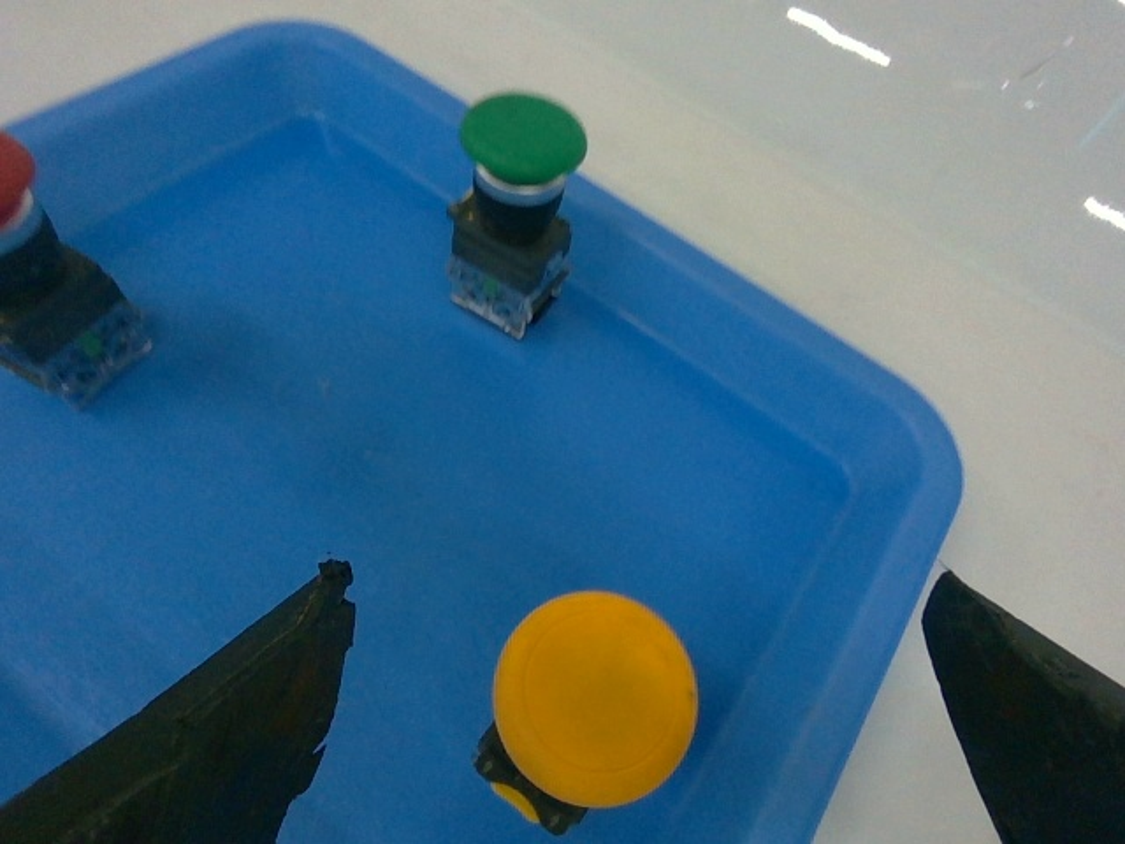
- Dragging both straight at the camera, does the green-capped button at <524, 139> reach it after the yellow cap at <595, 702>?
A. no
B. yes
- B
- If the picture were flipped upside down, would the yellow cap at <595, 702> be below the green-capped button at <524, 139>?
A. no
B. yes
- A
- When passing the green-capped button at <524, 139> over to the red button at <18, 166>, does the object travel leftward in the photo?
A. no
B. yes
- B
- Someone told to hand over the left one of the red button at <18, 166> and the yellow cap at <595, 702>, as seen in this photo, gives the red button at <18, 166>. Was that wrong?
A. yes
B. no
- B
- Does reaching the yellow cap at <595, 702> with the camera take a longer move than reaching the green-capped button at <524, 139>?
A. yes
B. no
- B
